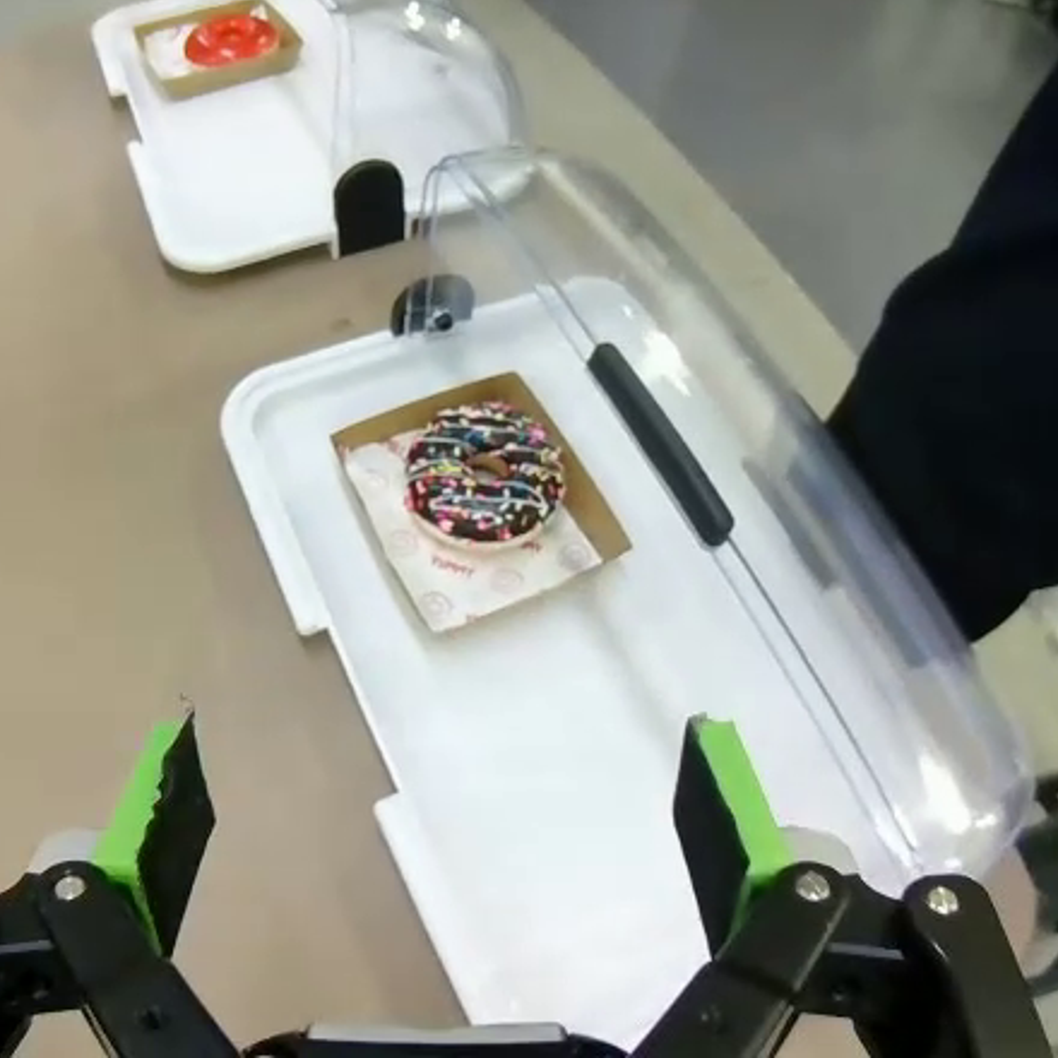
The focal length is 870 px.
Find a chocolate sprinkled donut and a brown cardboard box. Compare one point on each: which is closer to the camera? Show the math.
Chocolate sprinkled donut: pixel (484, 467), depth ≈ 50.2 cm
Brown cardboard box: pixel (195, 82), depth ≈ 72.1 cm
Comparison: 50.2 < 72.1
Closer: chocolate sprinkled donut
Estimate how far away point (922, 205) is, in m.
2.125
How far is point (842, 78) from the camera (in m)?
2.474
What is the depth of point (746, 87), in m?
2.357
